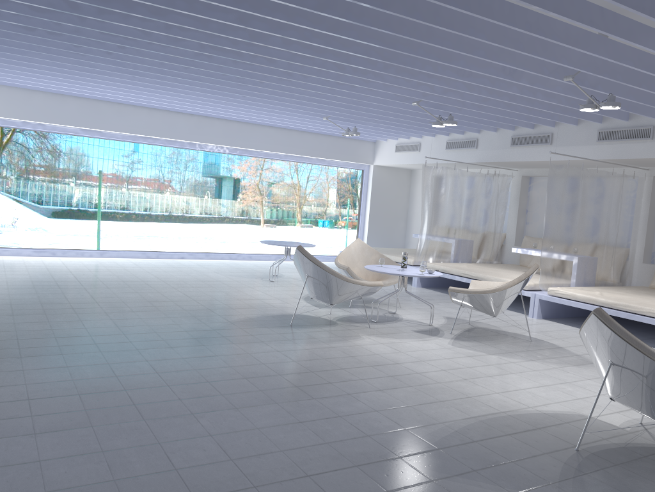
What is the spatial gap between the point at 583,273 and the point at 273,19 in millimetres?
5145

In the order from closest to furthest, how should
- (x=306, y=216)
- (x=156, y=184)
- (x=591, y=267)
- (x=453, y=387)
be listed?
(x=453, y=387), (x=591, y=267), (x=156, y=184), (x=306, y=216)

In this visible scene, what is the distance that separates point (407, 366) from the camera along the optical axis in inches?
169

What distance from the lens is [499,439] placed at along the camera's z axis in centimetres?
302

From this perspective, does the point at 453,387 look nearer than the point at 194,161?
Yes

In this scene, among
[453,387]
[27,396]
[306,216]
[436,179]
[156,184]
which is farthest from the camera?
[306,216]

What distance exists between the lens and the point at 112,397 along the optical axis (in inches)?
125

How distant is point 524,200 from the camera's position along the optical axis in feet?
31.5

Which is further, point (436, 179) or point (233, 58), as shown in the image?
point (436, 179)

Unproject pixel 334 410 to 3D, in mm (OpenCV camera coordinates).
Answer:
(42, 941, 3253)

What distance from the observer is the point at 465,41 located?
4533 mm

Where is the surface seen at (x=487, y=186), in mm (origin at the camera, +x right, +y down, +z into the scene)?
(2600, -964, 9241)

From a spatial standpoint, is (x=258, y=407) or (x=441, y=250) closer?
(x=258, y=407)

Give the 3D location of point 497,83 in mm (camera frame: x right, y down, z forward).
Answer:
(1721, -1637, 5726)

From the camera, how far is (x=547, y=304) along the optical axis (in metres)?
6.82

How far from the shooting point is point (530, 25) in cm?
391

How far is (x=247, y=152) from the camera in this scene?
33.4 ft

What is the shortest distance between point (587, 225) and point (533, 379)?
3.62m

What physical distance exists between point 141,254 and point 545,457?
7850 millimetres

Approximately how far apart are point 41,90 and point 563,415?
8083 millimetres

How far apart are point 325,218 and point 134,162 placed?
14.4ft

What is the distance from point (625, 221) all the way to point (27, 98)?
28.0 feet

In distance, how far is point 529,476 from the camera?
2621mm
